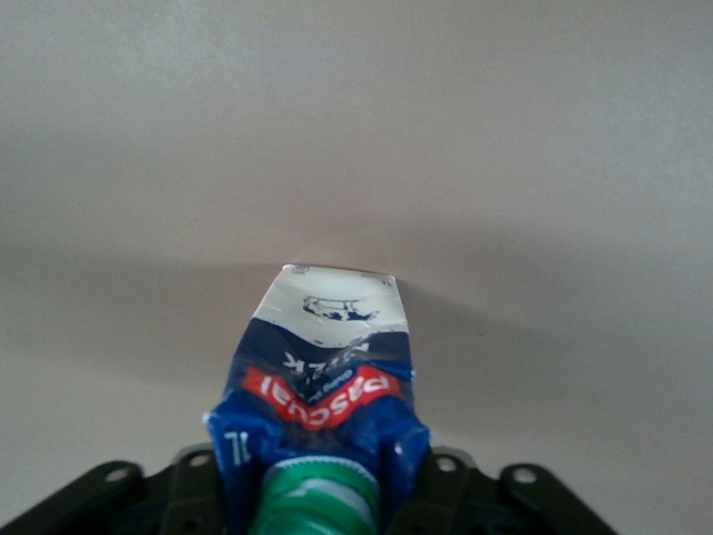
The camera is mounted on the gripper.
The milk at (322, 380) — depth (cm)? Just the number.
14.5
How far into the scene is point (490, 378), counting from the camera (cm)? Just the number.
30.7
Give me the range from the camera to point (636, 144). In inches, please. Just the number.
10.2
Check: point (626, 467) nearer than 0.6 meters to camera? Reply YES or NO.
YES.
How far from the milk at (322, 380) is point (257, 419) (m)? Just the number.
0.026
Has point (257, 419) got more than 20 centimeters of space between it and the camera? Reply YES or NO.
NO.
